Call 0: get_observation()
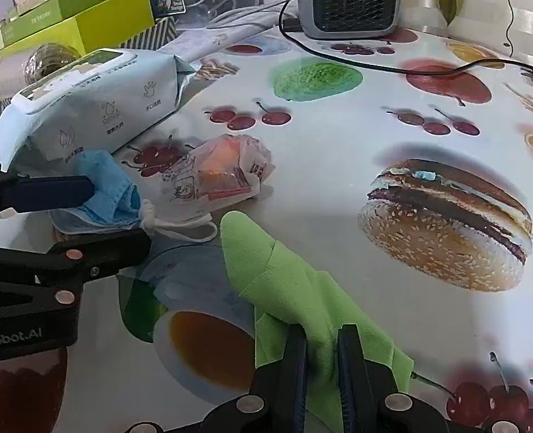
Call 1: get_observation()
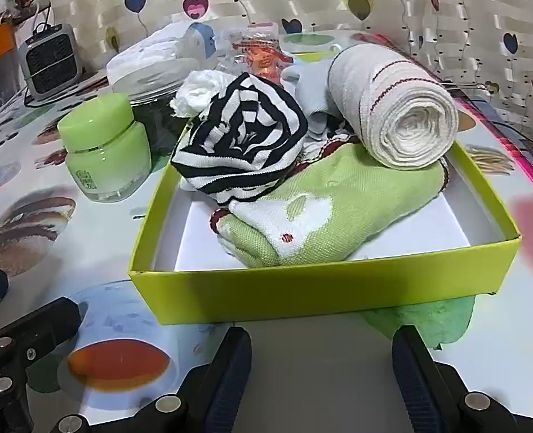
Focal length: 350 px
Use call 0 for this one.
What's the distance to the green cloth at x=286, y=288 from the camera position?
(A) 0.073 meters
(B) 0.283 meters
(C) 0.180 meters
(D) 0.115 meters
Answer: (D) 0.115 meters
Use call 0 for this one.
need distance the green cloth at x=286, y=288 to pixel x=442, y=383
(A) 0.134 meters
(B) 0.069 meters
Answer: (B) 0.069 meters
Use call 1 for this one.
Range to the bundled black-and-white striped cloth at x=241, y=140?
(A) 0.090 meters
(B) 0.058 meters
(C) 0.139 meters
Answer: (C) 0.139 meters
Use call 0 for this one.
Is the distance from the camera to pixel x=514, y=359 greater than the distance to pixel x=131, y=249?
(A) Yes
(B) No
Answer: (B) No
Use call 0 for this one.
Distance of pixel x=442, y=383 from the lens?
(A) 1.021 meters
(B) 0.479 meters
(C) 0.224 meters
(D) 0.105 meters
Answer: (D) 0.105 meters
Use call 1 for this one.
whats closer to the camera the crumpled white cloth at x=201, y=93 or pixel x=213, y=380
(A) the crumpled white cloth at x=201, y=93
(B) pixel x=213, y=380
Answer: (B) pixel x=213, y=380
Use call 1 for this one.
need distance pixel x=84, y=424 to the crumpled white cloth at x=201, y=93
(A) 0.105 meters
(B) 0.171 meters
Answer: (B) 0.171 meters
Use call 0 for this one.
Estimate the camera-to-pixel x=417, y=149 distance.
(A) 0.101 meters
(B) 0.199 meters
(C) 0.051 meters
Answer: (B) 0.199 meters
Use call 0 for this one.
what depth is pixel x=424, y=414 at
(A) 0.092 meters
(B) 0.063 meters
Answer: (B) 0.063 meters
